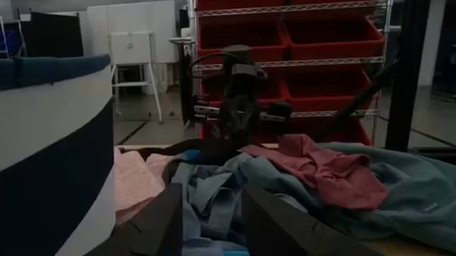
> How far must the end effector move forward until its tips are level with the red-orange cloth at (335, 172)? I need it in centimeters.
About 30.4 cm, forward only.
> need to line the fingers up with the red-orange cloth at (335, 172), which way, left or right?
I'd say right.
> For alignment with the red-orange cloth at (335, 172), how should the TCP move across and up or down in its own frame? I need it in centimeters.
You'd move 20.2 cm to the right and 13.1 cm down.
